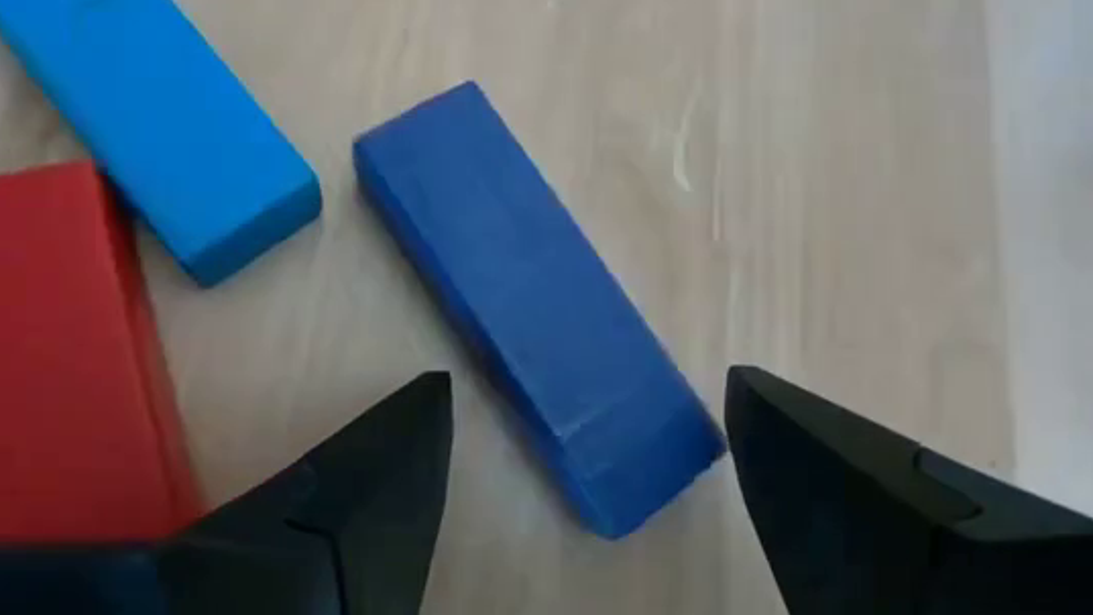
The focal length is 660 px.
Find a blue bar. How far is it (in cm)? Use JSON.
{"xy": [204, 168], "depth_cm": 9.8}
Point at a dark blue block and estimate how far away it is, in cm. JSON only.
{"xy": [536, 302], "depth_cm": 10.2}
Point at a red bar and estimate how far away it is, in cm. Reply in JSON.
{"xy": [64, 442], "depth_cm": 8.5}
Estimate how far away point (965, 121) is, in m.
0.153
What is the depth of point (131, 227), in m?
0.105
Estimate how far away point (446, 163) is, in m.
0.106
